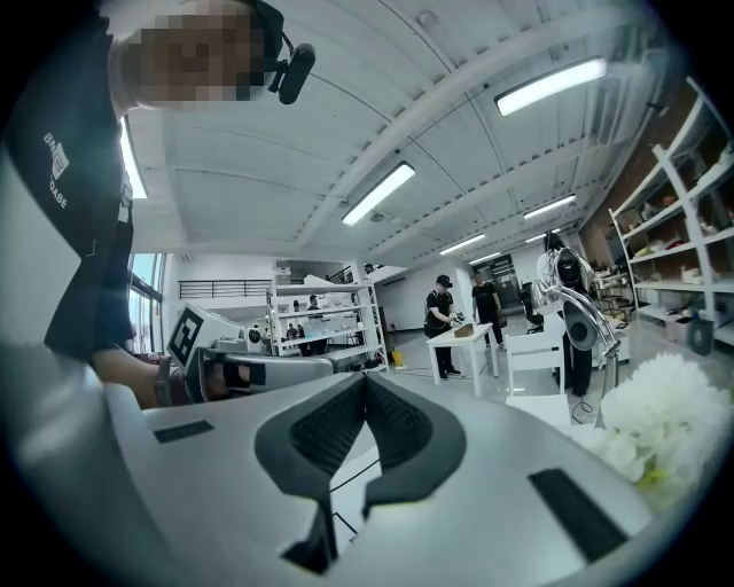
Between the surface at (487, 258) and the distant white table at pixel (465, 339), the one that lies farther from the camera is the surface at (487, 258).
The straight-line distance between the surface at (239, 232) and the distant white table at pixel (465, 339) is three hundred fifty-seven centimetres.
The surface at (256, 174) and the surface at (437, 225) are three hundred forty-five centimetres apart.
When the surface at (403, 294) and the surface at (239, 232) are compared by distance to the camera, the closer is the surface at (239, 232).
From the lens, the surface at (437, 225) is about three hundred fifty-five centimetres away.
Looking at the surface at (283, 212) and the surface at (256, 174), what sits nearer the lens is the surface at (256, 174).
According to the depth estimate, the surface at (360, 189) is two hundred twenty-one centimetres from the camera.
